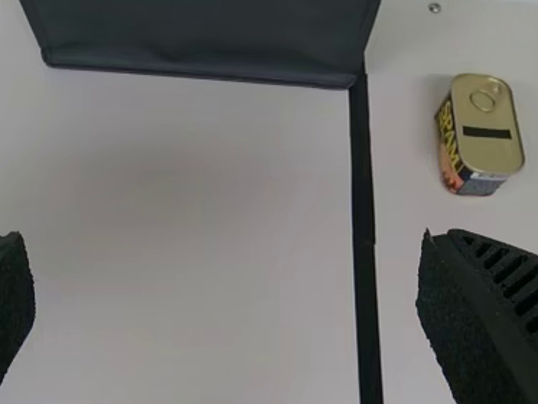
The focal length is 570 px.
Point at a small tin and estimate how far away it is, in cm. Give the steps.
Pixel: (482, 153)
Endpoints: (474, 76), (485, 195)
Apparent size = √((485 − 474)² + (195 − 76)²) = 120 px
True size ≈ 10.6 cm
Depth = focal length × true size / apparent size = 570 × 10.6 / 120 = 50.4 cm
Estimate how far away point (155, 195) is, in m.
0.477
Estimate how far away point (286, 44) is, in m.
0.493
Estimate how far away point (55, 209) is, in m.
0.465
